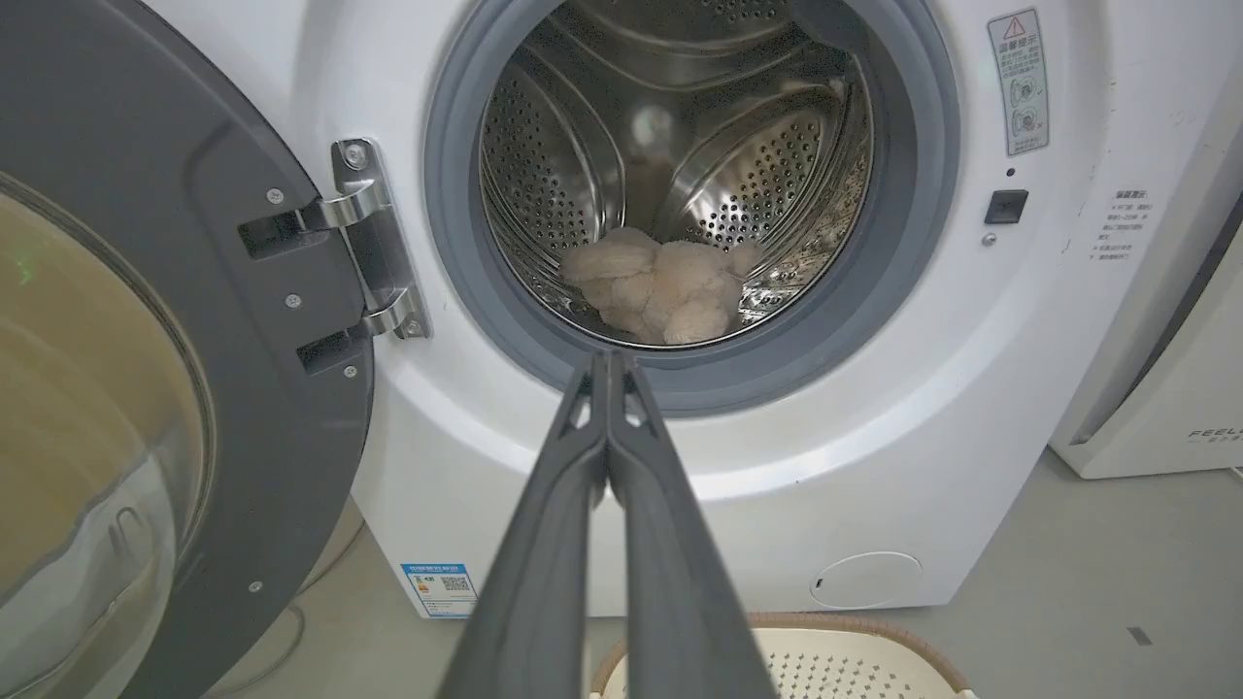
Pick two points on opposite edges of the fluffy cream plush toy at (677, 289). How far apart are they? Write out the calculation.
Physical size ~ 20.6 cm
Edges: (562, 276), (740, 297)
Size in pixels = sqrt((740 - 562)**2 + (297 - 276)**2) = 179 px
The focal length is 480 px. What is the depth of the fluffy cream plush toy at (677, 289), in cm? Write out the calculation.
Depth = focal length * physical size / size in pixels = 480 * 20.6 / 179 = 55.2 cm
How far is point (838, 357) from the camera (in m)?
0.362
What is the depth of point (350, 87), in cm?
27.3
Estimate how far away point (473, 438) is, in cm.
39.8
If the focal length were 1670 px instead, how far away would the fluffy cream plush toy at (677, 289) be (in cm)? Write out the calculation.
Depth = focal length * physical size / size in pixels = 1670 * 20.6 / 179 = 192.2 cm
